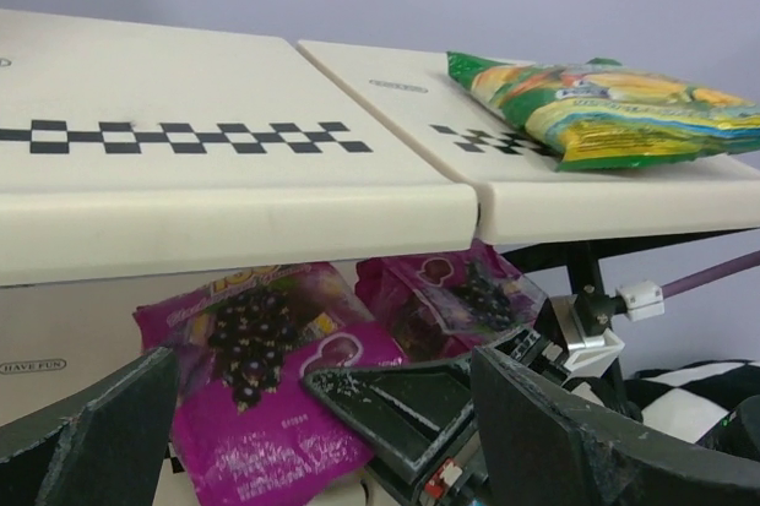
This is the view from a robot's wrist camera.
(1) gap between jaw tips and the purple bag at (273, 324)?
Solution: roughly 16.5 centimetres
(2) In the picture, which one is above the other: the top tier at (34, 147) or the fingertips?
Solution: the top tier at (34, 147)
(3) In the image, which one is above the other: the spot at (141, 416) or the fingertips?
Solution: the fingertips
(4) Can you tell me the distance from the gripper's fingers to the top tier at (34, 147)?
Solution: roughly 12.8 centimetres
